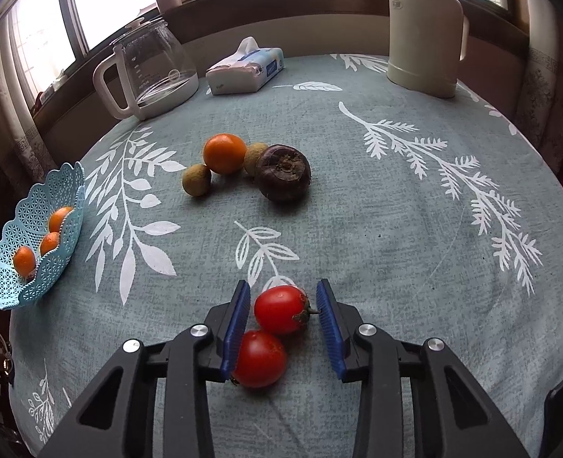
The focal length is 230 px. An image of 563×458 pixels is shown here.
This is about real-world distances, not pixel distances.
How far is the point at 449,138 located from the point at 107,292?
359mm

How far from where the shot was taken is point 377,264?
0.13m

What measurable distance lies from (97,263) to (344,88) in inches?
14.22

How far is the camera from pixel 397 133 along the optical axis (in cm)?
20.0

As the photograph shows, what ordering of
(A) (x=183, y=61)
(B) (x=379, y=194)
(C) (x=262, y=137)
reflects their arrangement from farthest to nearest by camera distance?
1. (A) (x=183, y=61)
2. (C) (x=262, y=137)
3. (B) (x=379, y=194)

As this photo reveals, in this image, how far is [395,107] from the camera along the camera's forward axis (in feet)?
0.75

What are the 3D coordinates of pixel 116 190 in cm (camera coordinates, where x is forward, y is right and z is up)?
(23.0, -20.2, 4.7)

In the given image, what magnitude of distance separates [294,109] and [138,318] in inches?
10.28

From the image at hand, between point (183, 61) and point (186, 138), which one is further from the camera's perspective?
point (183, 61)

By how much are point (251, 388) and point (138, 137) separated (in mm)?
375

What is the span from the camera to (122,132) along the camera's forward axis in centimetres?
34.6

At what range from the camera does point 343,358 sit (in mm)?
68

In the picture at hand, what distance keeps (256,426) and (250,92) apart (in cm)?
39.6

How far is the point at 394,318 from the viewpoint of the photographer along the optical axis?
11.0cm

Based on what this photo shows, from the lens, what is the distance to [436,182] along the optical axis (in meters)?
0.16

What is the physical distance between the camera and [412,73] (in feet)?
0.83

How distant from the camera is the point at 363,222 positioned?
0.493ft

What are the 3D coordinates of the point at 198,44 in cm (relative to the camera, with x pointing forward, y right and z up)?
(42.9, -21.3, 46.9)

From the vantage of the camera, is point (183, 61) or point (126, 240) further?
point (183, 61)

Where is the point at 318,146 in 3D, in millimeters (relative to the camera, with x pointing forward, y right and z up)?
(204, 34, 76)

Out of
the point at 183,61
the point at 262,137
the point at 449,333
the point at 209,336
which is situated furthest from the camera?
the point at 183,61

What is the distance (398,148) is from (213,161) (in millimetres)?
165

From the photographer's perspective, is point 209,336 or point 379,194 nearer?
point 209,336
